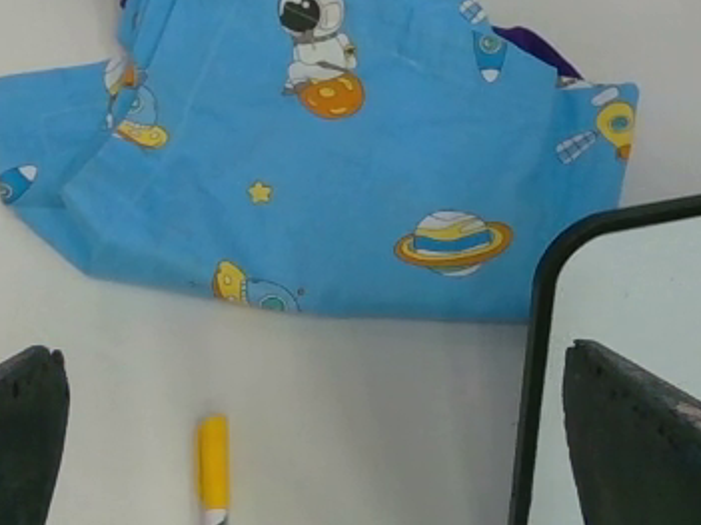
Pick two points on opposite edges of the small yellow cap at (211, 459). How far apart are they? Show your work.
Actual span ~ 3.9 cm
Endpoints: (210, 418), (214, 508)
Span in the image = sqrt((214 - 210)**2 + (508 - 418)**2) = 90 px
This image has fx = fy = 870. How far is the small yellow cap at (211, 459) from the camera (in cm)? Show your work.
Depth = focal length * actual span / span in the image = 870 * 3.9 / 90 = 37.7 cm
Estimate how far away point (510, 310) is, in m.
0.429
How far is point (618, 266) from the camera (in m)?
0.252
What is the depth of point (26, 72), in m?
0.468
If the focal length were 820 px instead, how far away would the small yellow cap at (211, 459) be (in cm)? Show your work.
Depth = focal length * actual span / span in the image = 820 * 3.9 / 90 = 35.5 cm
